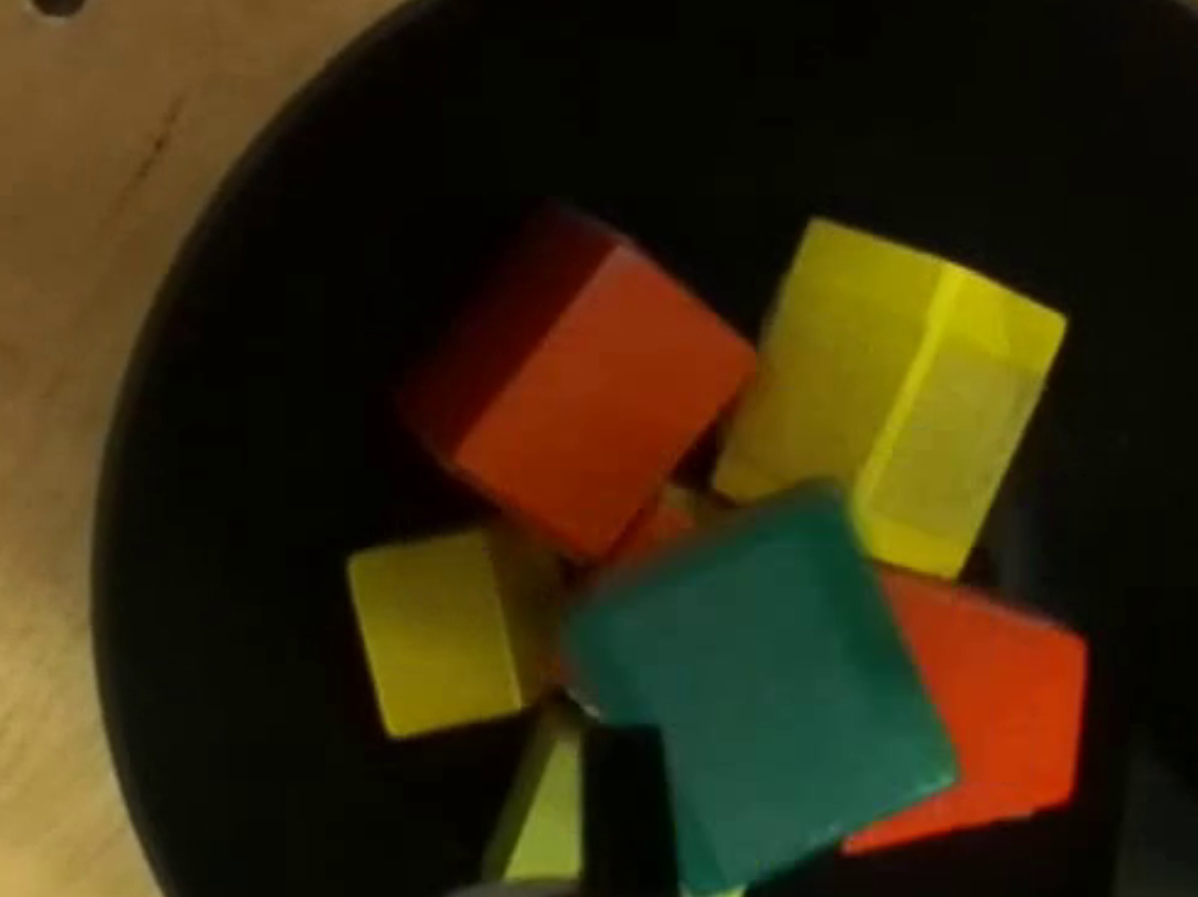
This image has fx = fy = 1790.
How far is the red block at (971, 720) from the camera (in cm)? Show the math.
True size ≈ 3.4 cm
Opposite edges: (957, 831), (988, 596)
Size in pixels = √((988 - 957)² + (831 - 596)²) = 237 px
Distance from the camera = focal length × true size / size in pixels = 1790 × 3.4 / 237 = 25.7 cm
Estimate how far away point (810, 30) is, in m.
0.24
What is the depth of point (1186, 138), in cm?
22.7
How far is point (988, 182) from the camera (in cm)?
25.4
